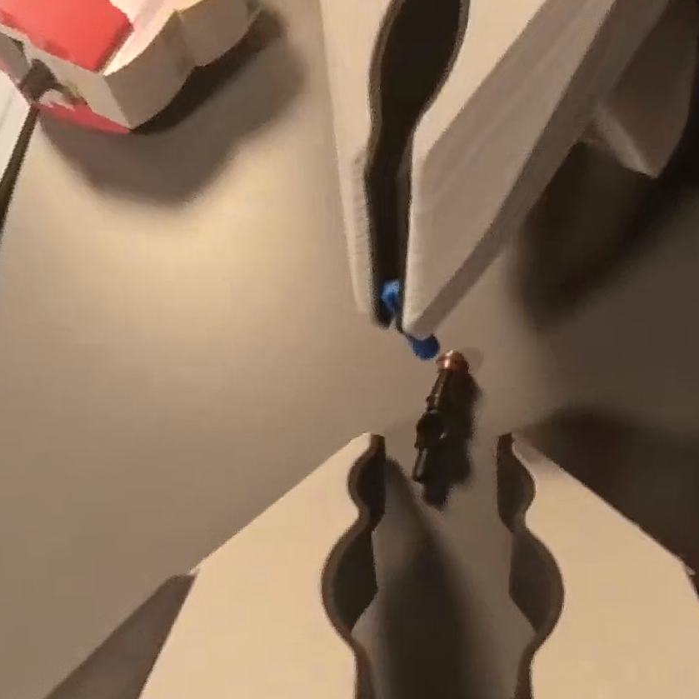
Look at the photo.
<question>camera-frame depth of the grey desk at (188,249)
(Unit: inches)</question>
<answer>7.5 in</answer>
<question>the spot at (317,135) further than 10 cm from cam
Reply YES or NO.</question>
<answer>YES</answer>
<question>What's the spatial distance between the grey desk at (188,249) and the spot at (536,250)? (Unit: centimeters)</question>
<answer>8.8 cm</answer>
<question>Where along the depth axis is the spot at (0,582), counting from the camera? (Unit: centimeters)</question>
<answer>15.6 cm</answer>
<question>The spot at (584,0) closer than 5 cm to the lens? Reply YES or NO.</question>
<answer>NO</answer>
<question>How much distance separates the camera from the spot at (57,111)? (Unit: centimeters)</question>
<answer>21.1 cm</answer>
